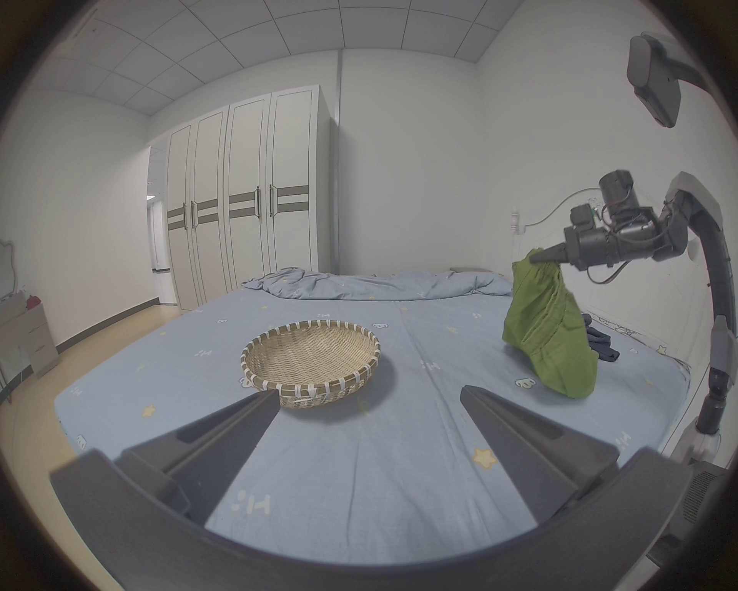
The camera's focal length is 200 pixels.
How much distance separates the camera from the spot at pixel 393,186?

I'd estimate 172.3 centimetres.

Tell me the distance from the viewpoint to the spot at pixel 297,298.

Approximately 92.5 centimetres.

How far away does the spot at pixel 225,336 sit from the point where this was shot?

The depth is 55.5 centimetres.

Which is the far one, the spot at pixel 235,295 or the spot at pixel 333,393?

Farther: the spot at pixel 235,295

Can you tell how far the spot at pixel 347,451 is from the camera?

Around 24.2 centimetres.

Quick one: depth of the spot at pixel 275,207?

Depth: 130.0 centimetres.

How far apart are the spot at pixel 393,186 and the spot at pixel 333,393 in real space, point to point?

Best guess: 187.5 centimetres.

